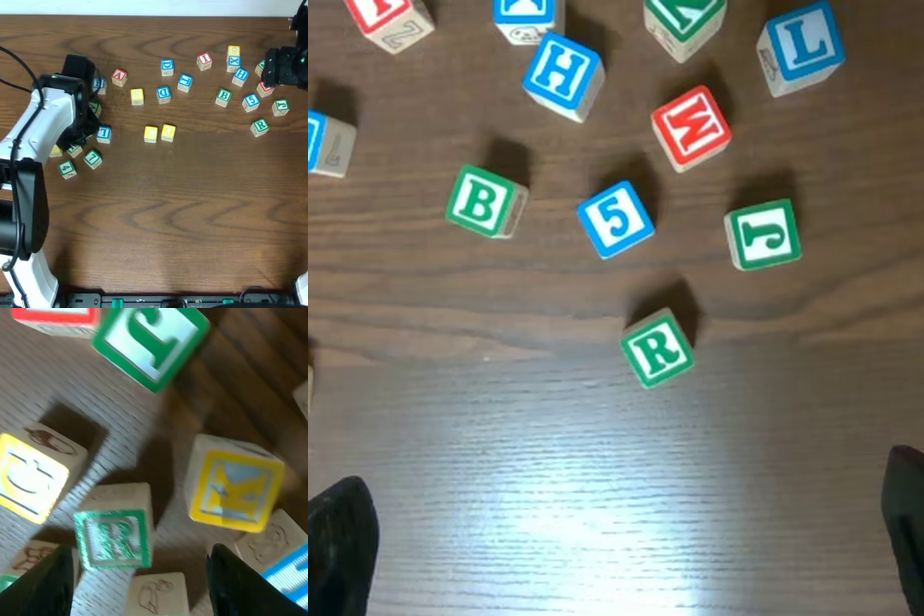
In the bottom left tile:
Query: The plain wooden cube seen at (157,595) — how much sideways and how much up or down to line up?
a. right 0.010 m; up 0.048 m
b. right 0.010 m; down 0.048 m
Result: b
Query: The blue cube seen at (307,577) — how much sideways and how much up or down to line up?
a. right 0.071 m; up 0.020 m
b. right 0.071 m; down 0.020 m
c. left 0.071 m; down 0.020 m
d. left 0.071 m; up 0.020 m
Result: b
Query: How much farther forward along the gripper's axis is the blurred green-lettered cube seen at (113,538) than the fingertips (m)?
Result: 0.019 m
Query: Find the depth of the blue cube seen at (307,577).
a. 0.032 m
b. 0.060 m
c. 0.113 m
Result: c
